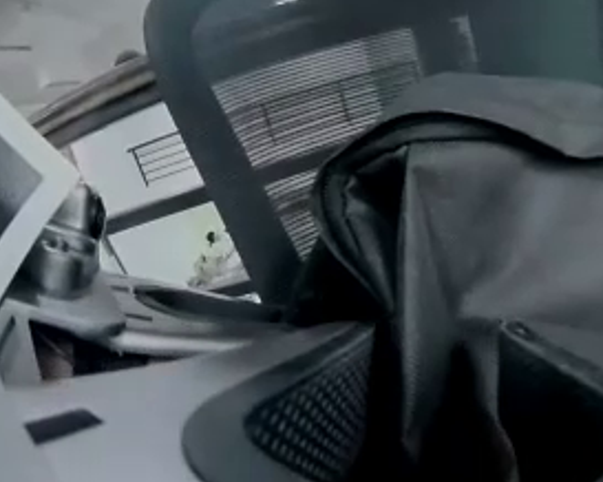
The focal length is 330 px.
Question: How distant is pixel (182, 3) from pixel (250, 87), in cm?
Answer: about 10.8 cm

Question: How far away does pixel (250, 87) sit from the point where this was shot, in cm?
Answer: about 27.2 cm

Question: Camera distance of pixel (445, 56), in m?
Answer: about 0.244 m

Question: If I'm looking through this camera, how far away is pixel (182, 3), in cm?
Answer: about 26.8 cm

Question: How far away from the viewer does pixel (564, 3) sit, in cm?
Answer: about 20.3 cm

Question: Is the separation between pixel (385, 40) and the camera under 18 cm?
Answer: no

